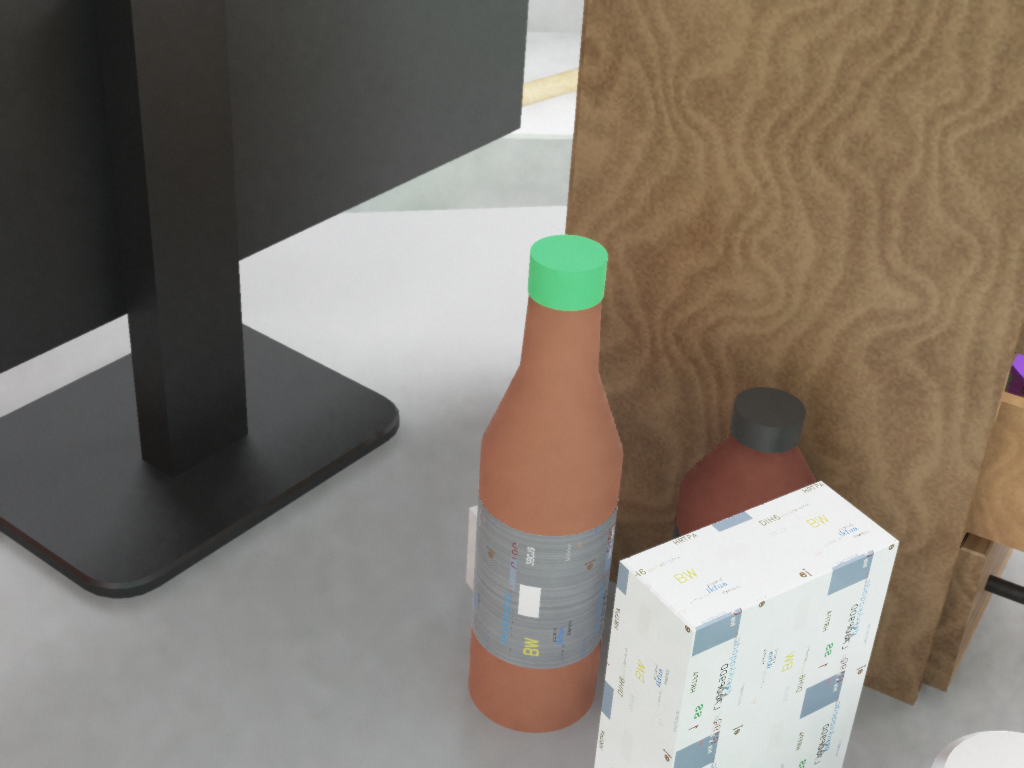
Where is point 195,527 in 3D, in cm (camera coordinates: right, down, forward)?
(-16.3, 7.4, 77.2)

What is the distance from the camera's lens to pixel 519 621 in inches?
25.35

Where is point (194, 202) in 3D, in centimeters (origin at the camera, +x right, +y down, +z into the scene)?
(-15.7, -9.0, 73.9)

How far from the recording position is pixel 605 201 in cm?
66.3

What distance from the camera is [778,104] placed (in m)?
0.600

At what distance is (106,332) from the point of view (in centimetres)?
94.2

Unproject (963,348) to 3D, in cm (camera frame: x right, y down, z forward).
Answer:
(18.4, -1.4, 60.8)

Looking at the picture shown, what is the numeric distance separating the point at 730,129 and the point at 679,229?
0.177 ft

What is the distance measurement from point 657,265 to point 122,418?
13.66 inches

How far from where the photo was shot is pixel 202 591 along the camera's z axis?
74.6cm

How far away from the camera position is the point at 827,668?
534 millimetres

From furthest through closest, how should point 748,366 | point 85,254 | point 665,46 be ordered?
point 85,254 → point 748,366 → point 665,46

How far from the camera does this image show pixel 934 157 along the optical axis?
57.7cm

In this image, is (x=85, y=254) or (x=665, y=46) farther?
(x=85, y=254)

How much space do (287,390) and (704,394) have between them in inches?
11.62

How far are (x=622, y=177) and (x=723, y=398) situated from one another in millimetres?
111

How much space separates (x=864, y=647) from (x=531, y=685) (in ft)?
0.570

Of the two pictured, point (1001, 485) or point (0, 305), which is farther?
point (0, 305)

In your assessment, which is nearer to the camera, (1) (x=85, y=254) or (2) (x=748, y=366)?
(2) (x=748, y=366)

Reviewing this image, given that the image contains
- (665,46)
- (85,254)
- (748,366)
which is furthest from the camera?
(85,254)

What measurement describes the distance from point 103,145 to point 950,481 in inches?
16.51

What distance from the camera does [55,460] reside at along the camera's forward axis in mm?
812

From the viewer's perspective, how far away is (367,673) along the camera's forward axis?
2.312 feet
